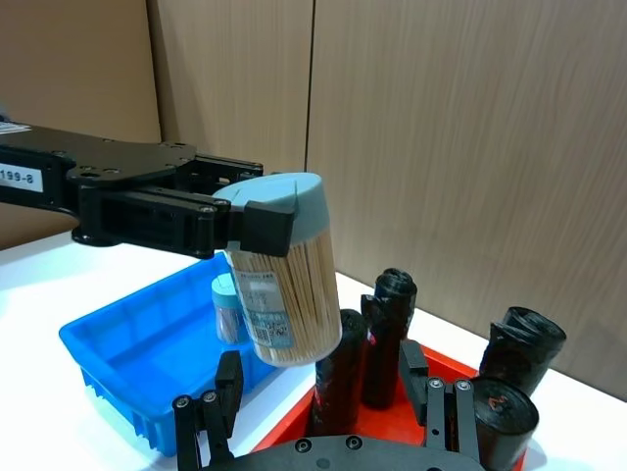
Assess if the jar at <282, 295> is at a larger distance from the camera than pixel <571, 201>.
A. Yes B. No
B
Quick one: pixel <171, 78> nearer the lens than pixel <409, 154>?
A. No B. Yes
A
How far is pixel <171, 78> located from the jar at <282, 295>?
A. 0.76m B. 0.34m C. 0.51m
A
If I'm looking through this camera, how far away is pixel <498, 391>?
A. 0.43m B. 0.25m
B
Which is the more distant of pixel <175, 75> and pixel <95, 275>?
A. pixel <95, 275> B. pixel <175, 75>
B
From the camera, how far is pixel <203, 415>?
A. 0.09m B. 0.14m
B
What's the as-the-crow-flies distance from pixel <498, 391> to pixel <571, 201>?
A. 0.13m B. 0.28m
B
